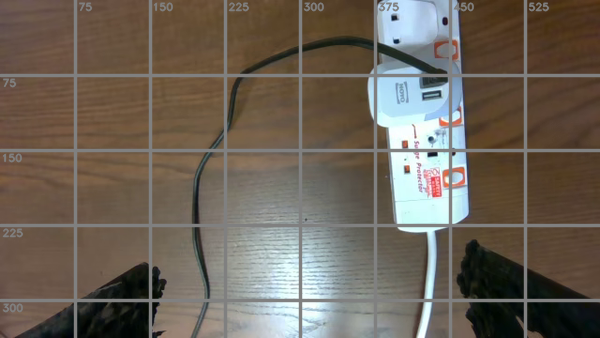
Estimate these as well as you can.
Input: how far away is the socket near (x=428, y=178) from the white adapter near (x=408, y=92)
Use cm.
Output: approximately 8 cm
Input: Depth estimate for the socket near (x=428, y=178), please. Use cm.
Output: approximately 27 cm
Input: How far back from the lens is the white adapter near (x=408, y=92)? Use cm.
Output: approximately 23 cm
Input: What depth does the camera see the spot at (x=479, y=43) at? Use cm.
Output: approximately 27 cm
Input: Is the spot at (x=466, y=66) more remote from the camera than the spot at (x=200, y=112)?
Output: no
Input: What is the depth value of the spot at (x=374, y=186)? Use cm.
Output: approximately 30 cm
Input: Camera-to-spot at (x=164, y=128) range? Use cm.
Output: approximately 33 cm
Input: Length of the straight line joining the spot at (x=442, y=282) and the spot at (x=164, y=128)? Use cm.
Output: approximately 33 cm
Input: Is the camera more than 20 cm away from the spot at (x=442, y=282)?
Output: yes
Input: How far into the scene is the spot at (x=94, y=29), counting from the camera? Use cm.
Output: approximately 33 cm
